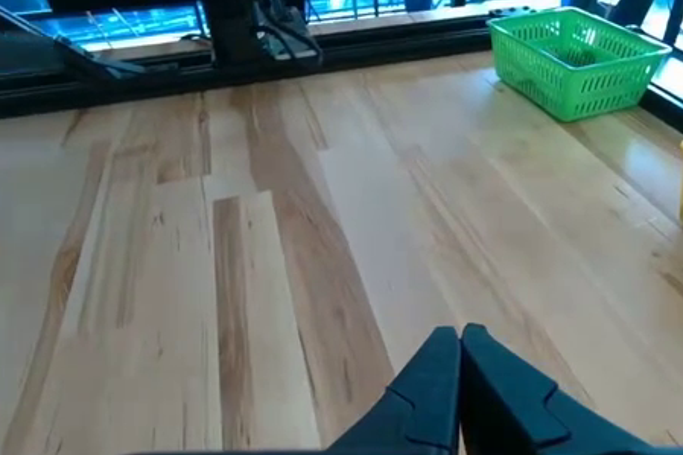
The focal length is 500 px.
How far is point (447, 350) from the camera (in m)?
0.089
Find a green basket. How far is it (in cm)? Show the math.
Location: (580, 43)
Opposite edges: (490, 31), (641, 94)
Size in pixels = √((641 - 490)² + (94 - 31)²) = 164 px
Real size ≈ 16.3 cm
Depth = focal length · real size / size in pixels = 500 · 16.3 / 164 = 49.7 cm
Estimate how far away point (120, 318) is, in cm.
28.8
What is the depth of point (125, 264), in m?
0.325
